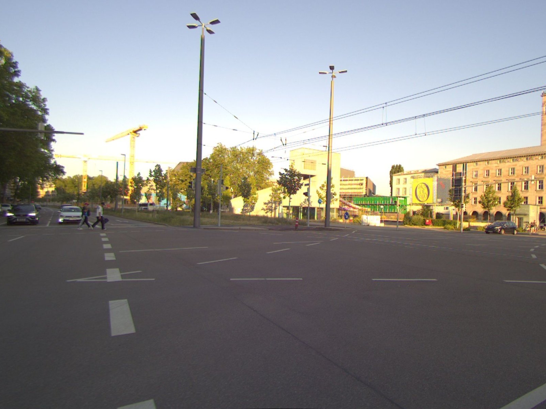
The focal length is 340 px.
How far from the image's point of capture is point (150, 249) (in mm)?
10996

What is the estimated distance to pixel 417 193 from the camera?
59.8 metres

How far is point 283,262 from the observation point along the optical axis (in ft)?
28.9

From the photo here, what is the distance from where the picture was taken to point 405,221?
5586 centimetres

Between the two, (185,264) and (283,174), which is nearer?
(185,264)

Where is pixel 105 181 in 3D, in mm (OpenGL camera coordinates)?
(-34851, 4562, -71061)

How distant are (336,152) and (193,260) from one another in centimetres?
6283

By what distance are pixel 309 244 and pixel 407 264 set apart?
185 inches

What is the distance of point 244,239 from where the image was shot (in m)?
14.8

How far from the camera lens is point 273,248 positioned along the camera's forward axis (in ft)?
38.3

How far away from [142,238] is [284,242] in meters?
6.08

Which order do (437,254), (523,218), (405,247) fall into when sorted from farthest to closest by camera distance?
(523,218)
(405,247)
(437,254)

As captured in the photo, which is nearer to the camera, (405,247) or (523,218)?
(405,247)

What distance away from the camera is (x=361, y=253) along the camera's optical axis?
427 inches

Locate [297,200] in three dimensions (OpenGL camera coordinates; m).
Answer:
(4.74, 0.72, -64.87)

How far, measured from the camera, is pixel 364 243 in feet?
46.5

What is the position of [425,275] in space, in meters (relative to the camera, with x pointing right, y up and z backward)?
(3.45, -1.55, -7.49)

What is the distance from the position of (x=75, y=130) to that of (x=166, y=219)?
33.9 ft

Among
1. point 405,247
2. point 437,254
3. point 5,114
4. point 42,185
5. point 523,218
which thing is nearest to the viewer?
point 437,254

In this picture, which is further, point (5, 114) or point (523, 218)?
point (523, 218)

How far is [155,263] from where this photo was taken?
835cm

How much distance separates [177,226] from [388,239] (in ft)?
43.4

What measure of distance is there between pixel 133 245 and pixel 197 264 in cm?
454
